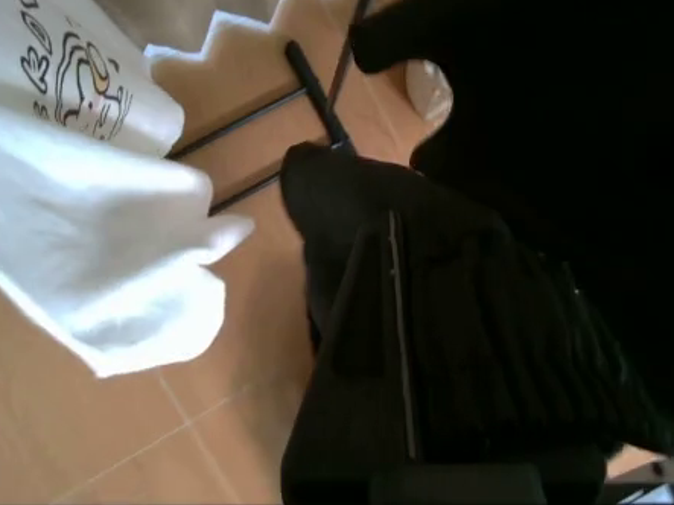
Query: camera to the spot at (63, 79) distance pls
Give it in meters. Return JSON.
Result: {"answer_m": 0.46}
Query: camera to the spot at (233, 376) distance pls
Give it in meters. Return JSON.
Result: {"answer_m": 1.29}
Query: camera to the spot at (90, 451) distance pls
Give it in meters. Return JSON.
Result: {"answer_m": 1.26}
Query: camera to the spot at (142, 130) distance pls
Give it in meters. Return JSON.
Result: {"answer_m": 0.68}
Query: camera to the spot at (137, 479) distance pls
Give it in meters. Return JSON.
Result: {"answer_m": 1.27}
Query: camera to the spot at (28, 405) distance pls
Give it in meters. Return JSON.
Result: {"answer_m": 1.25}
